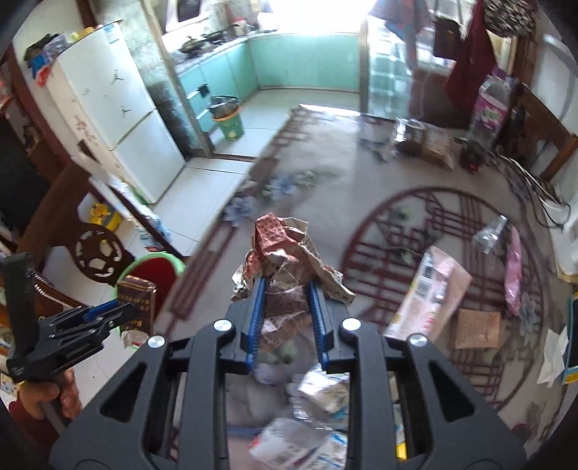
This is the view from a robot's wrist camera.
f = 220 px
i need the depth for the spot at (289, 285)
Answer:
117 millimeters
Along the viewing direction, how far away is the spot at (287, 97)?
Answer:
2203 millimeters
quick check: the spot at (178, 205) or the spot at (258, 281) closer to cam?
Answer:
The spot at (258, 281)
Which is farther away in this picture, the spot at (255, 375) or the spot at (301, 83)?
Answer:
The spot at (301, 83)
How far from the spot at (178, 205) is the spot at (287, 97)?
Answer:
1667 millimeters
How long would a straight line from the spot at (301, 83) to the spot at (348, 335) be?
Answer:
2774 millimeters
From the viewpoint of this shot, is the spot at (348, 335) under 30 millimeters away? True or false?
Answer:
False
